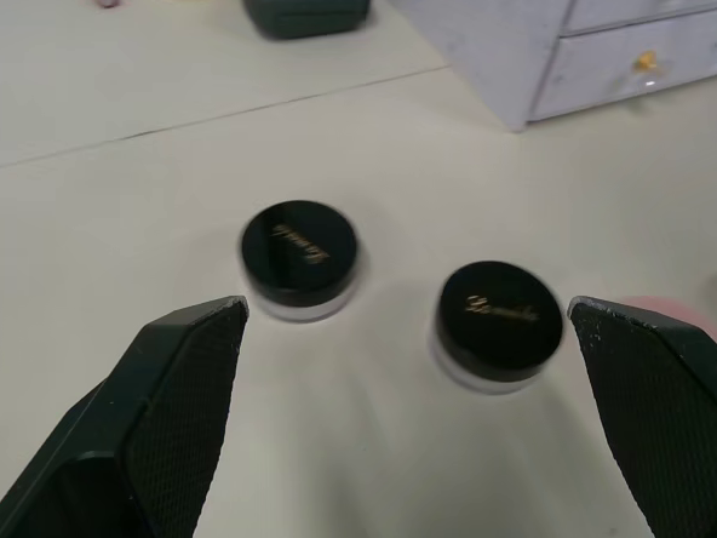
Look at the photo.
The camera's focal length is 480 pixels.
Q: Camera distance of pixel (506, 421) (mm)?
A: Roughly 190 mm
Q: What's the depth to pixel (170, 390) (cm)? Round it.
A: Roughly 7 cm
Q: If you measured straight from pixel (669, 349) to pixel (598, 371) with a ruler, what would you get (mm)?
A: Roughly 22 mm
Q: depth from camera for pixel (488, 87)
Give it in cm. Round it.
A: Roughly 32 cm
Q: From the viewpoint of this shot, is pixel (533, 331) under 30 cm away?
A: Yes
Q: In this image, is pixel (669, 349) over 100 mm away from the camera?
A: No
